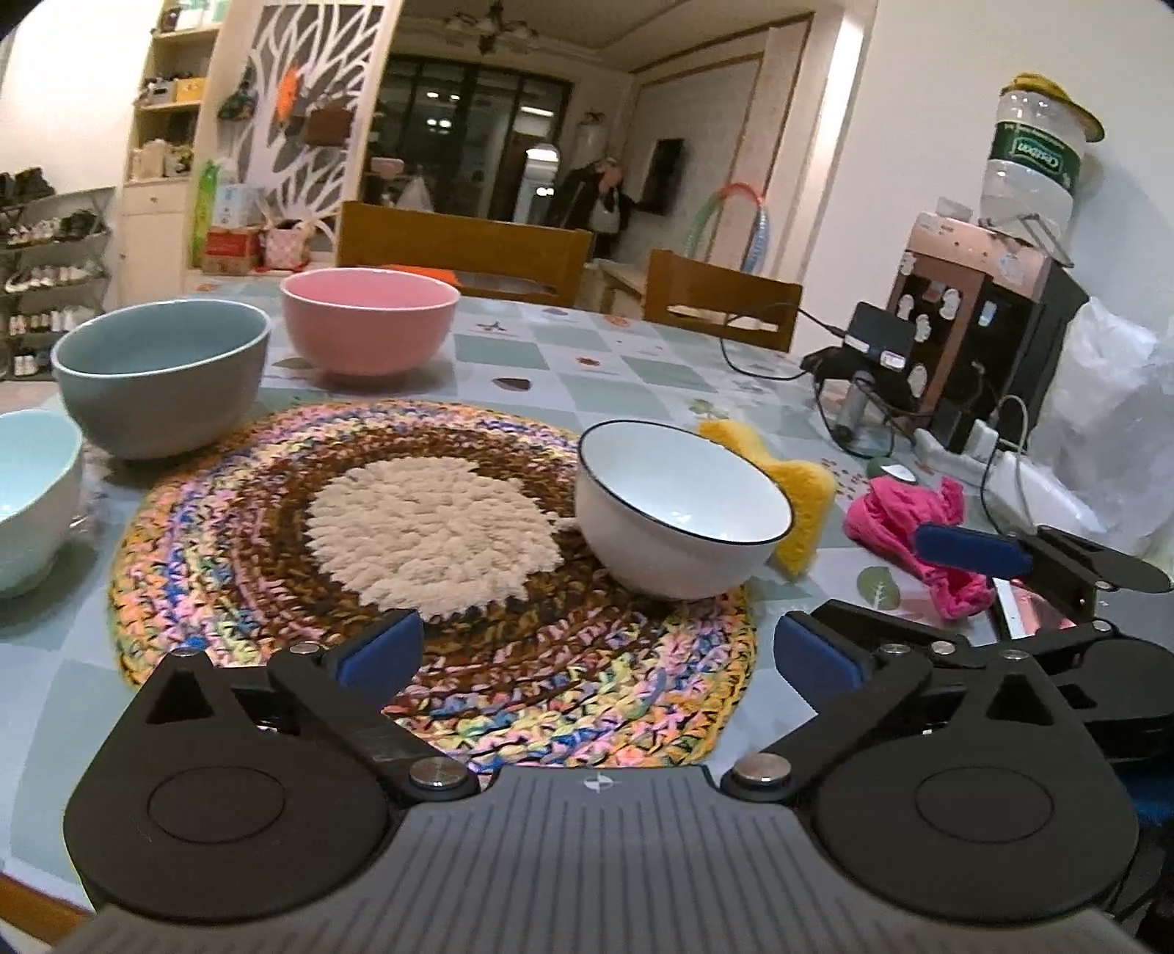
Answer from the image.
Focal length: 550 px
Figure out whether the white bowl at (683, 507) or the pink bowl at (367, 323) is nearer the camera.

The white bowl, I think.

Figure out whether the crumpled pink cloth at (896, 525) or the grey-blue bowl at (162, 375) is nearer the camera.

The grey-blue bowl, I think.

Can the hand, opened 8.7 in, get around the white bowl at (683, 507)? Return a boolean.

True

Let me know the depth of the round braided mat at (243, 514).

Roughly 0.245 m from the viewpoint.

